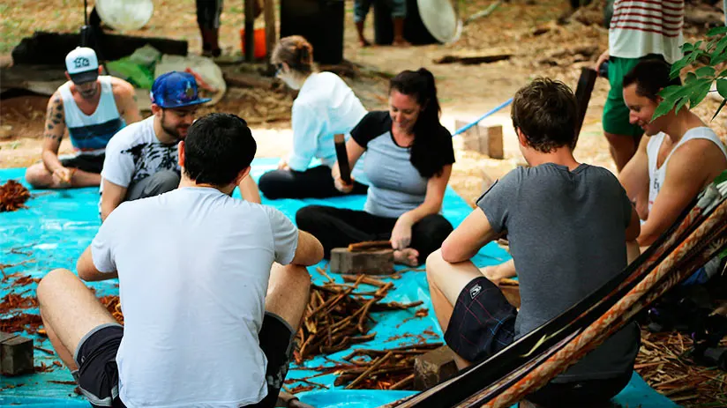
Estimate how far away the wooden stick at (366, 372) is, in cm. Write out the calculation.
Opposite edges: (347, 388), (392, 351)
Physical size ~ 21.8 cm
Size in the image = sqrt((392 - 347)**2 + (388 - 351)**2) = 58 px
Focal length ~ 850 px
Distance from the camera = focal length * physical size / size in the image = 850 * 21.8 / 58 = 319.5 cm
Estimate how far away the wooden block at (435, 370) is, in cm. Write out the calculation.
Opposite edges: (414, 384), (457, 365)
Physical size ~ 16.1 cm
Size in the image = sqrt((457 - 414)**2 + (384 - 365)**2) = 47 px
Distance from the camera = focal length * physical size / size in the image = 850 * 16.1 / 47 = 291.2 cm
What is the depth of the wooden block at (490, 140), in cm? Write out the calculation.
Opposite edges: (492, 125), (492, 158)
Physical size ~ 26.8 cm
Size in the image = 158 - 125 = 33 px
Distance from the camera = focal length * physical size / size in the image = 850 * 26.8 / 33 = 690.3 cm
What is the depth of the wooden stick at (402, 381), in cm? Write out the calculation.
Opposite edges: (390, 389), (414, 374)
Physical size ~ 10.2 cm
Size in the image = sqrt((414 - 390)**2 + (389 - 374)**2) = 28 px
Distance from the camera = focal length * physical size / size in the image = 850 * 10.2 / 28 = 309.6 cm
